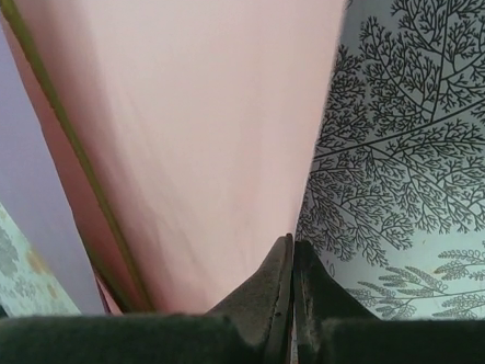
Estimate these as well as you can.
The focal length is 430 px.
For the paper @ column 187, row 95, what's the left/right correction for the gripper? Reply in plain English.
Answer: Around 4.9 cm left.
Camera-to-paper @ column 187, row 95 range? Reply in plain English.
Answer: That's 19.5 cm.
